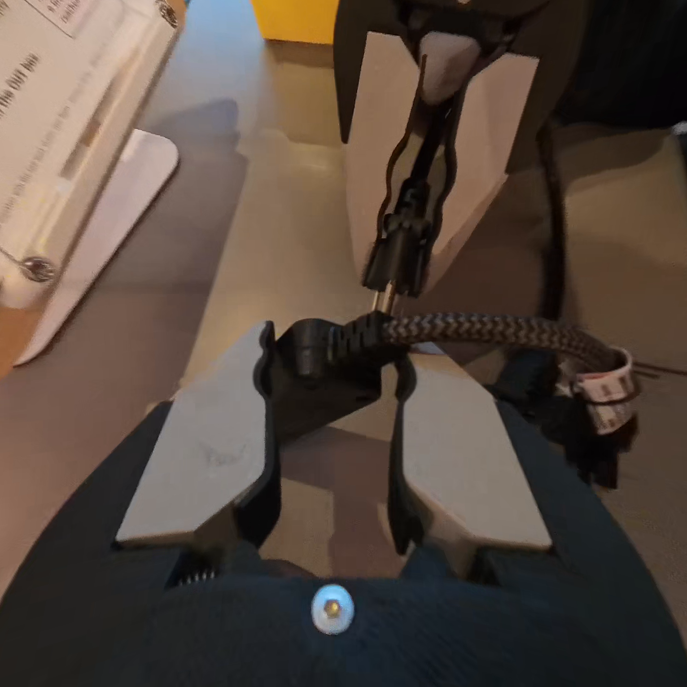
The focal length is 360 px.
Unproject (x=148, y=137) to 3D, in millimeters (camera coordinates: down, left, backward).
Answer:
(-180, 172, -323)

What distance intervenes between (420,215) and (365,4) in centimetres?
8.2

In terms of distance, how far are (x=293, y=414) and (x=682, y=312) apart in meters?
0.261

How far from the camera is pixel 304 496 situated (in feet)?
0.683

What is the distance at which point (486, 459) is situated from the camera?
0.077 m

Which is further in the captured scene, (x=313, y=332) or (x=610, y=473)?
(x=610, y=473)

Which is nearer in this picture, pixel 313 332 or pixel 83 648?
pixel 83 648

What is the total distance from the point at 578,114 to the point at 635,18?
5.9 cm

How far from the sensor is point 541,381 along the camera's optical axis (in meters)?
0.202

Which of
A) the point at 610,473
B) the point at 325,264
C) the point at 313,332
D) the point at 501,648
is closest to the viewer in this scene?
the point at 501,648

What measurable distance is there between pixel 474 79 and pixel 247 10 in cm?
37.4

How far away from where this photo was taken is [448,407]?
91 millimetres

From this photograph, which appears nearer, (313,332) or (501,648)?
(501,648)

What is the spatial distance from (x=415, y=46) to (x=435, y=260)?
0.091 m

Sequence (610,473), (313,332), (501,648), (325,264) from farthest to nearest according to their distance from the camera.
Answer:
(325,264)
(610,473)
(313,332)
(501,648)

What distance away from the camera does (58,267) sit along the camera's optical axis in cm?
17.1

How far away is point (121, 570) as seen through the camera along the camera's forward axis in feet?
0.182

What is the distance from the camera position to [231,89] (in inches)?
13.65

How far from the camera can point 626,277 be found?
0.825ft

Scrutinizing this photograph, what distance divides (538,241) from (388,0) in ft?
0.595

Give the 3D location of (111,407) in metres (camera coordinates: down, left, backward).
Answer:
(0.043, 0.153, -0.235)

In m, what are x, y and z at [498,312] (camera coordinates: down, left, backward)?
(-0.020, -0.105, -0.246)

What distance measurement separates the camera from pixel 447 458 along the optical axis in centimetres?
7.7
